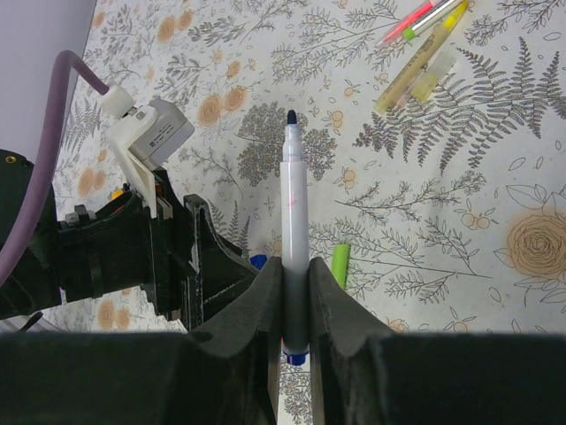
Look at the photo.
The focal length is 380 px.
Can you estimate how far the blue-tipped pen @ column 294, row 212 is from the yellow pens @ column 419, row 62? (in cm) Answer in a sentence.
It's about 23.7 cm.
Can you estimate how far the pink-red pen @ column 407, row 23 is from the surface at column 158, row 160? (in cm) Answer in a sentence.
It's about 23.4 cm.
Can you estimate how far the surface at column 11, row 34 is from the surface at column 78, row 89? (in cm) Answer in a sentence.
It's about 16.3 cm.
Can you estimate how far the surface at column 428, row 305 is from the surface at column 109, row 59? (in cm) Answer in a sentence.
It's about 62.0 cm.
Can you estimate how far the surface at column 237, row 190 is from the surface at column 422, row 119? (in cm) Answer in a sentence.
It's about 20.0 cm.
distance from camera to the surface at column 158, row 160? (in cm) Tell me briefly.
Roughly 25.6 cm.
